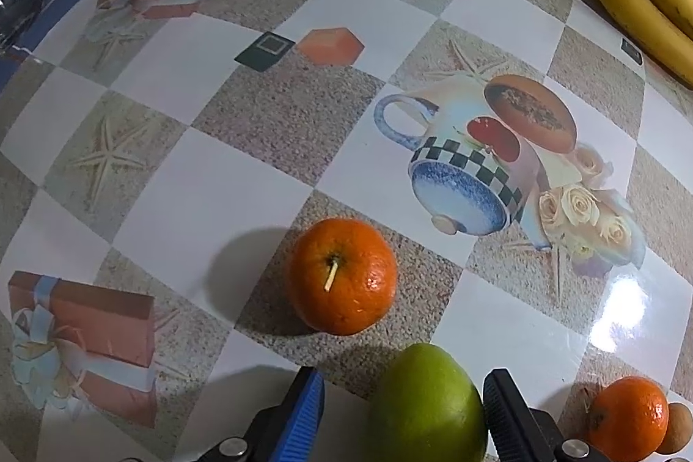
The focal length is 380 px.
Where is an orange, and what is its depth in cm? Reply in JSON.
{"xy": [340, 274], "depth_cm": 10.7}
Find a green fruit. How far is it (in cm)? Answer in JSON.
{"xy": [425, 421], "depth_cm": 9.8}
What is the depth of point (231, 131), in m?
0.140
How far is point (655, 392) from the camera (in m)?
0.119
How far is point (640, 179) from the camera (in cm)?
17.4
